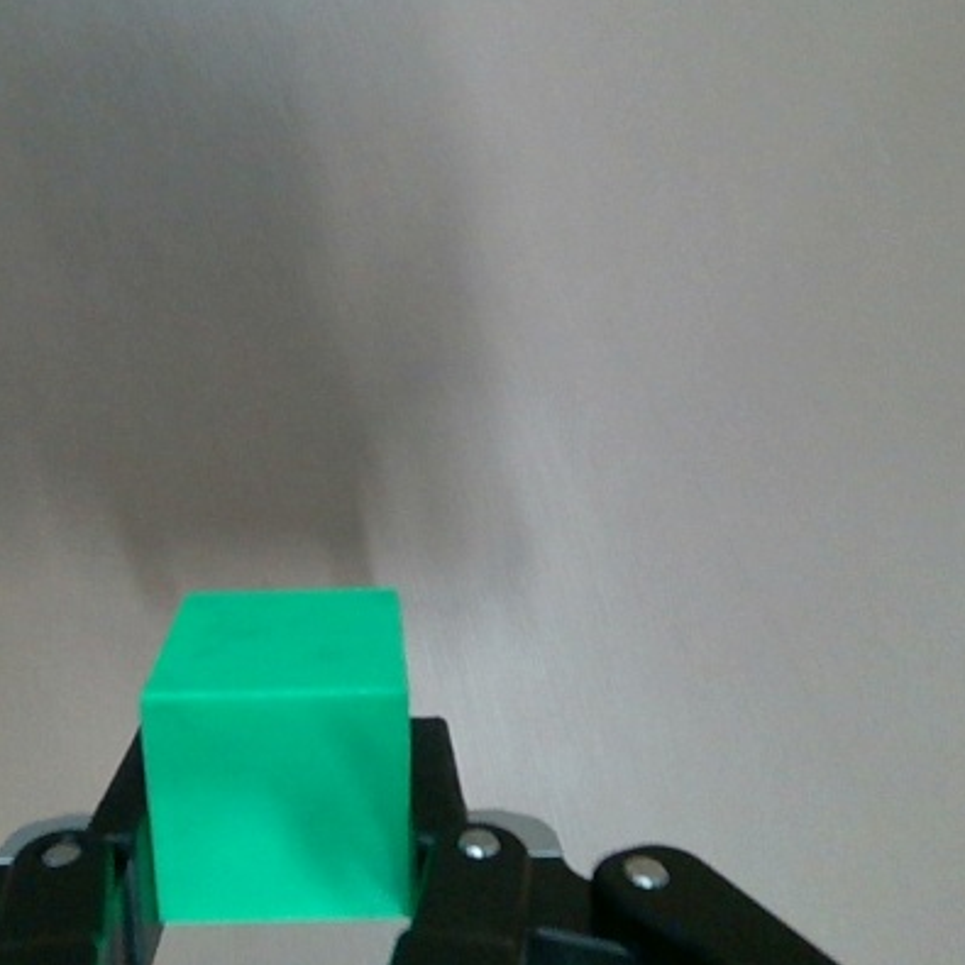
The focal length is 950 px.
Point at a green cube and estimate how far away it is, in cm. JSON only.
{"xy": [277, 695], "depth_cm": 12.3}
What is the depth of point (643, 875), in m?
0.11
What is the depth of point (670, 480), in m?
0.20
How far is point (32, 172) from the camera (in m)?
0.20
